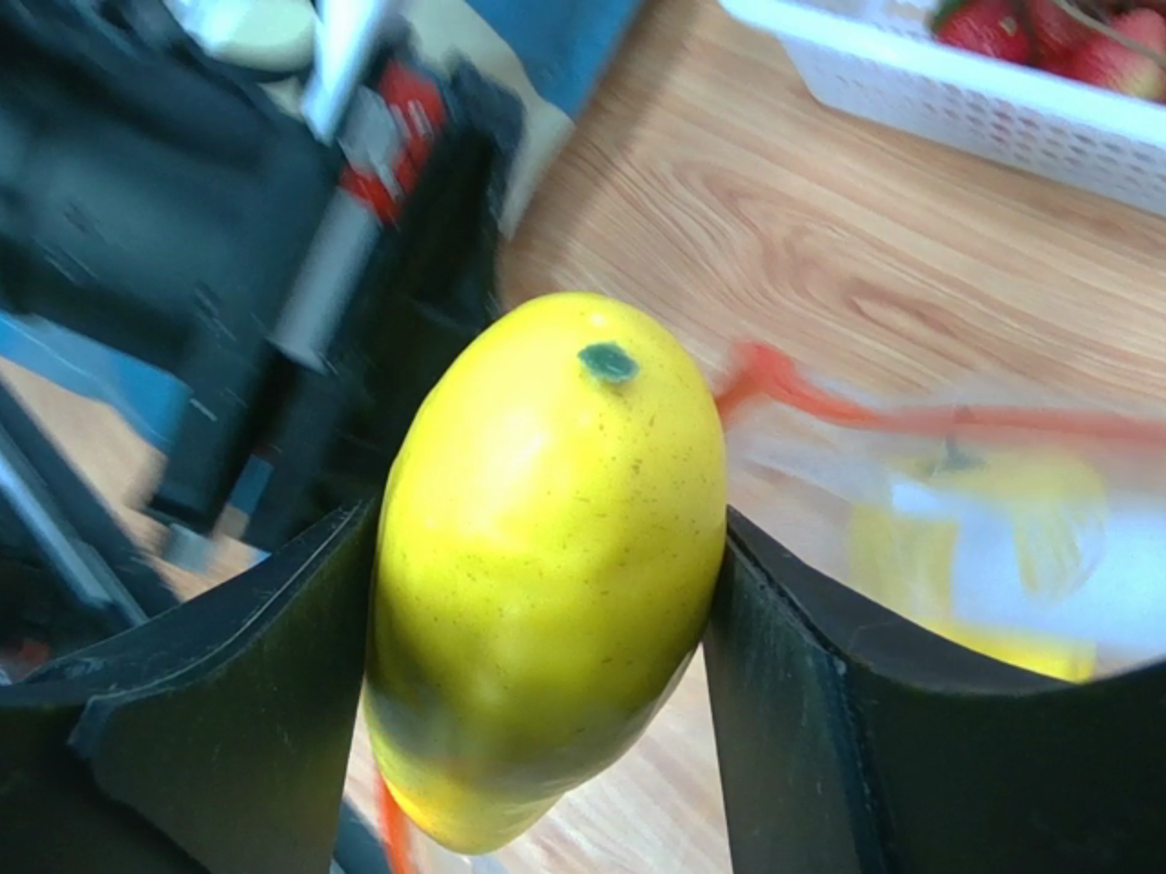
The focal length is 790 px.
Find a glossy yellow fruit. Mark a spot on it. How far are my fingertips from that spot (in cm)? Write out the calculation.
Where the fingertips would meet: at (528, 524), depth ≈ 14.9 cm
Glossy yellow fruit: at (567, 456), depth ≈ 10.6 cm
Ahead = object depth - fingertip depth = 10.6 - 14.9 = -4.3 cm
Right of the fingertips ≈ 0.5 cm
Down from the fingertips ≈ -1.4 cm
Straight-line distance = √(ahead² + right² + down²) = √((-4.3)² + 0.5² + (-1.4)²) = 4.5 cm
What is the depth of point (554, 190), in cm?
45.7
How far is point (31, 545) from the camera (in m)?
0.51
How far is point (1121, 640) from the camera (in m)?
0.31
